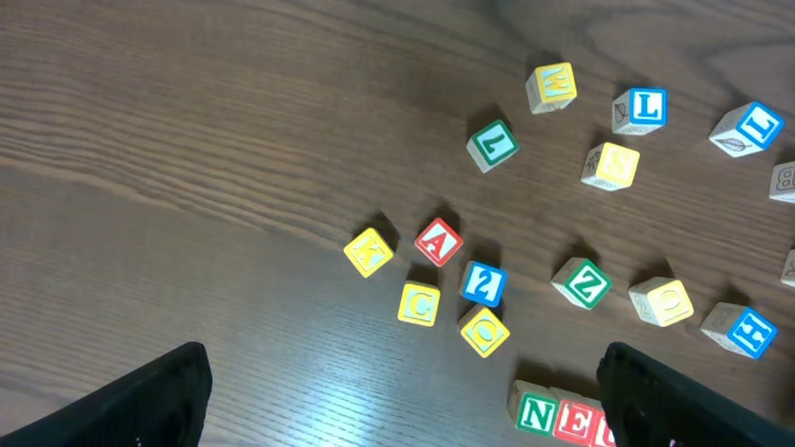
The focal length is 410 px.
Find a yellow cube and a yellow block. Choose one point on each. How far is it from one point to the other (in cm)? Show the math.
Yellow cube: at (368, 252), depth ≈ 32.7 cm
Yellow block: at (485, 333), depth ≈ 32.2 cm
Difference across the image ≈ 11.3 cm
Depth difference = 32.7 - 32.2 = 0.5 cm
Straight-line distance = √(difference across the image² + depth difference²) = √(11.3² + 0.5²) = 11.3 cm
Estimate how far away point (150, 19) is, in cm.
37.4
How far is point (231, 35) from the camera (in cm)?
37.1
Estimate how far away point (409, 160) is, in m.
0.361
